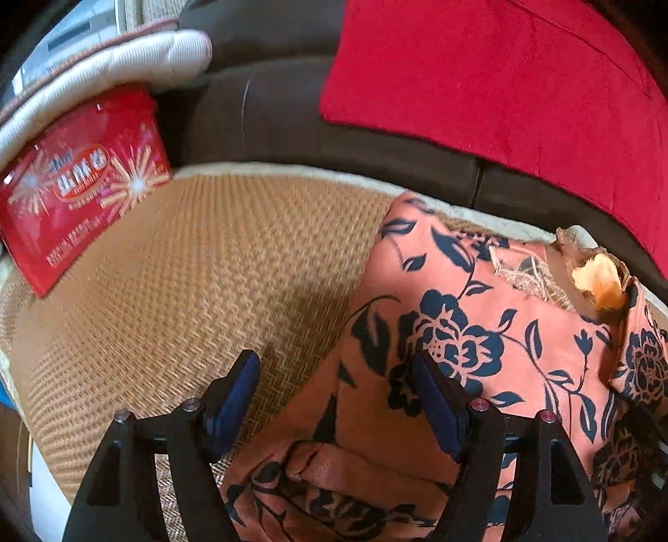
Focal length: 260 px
farther item, the spot at pixel column 368, row 298 vs the spot at pixel column 348, row 426 = the spot at pixel column 368, row 298
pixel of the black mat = black mat not found
floral garment (x, y) = column 480, row 346
pixel of the woven mat = column 188, row 271
the spot at pixel column 257, row 348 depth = 0.144m
